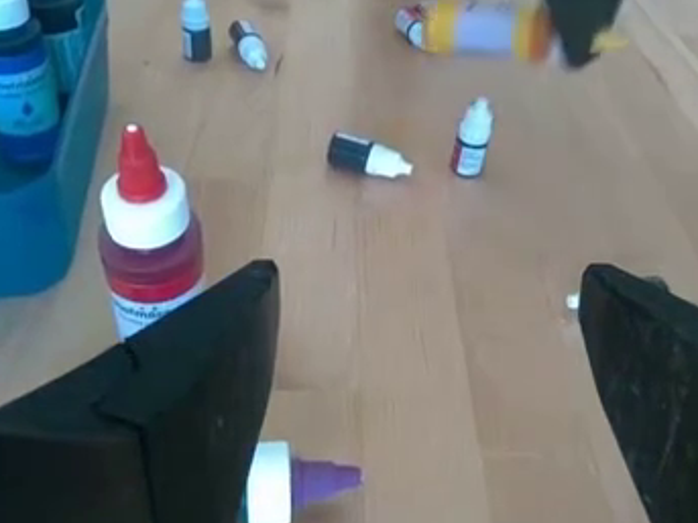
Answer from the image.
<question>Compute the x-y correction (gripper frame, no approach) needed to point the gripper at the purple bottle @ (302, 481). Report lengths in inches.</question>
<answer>The gripper should go 1.3 in left and 4.4 in down.</answer>
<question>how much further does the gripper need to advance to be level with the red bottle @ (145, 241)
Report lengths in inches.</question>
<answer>Roughly 3.7 in.</answer>
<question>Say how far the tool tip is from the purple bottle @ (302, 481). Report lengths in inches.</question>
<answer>I'd put it at 5.4 in.</answer>
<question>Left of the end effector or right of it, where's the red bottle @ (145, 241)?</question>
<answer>My answer: left.</answer>
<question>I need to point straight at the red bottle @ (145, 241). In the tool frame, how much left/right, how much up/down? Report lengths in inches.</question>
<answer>Aligning the claw with the red bottle @ (145, 241) in the tool frame takes 3.3 in left and 1.3 in down.</answer>
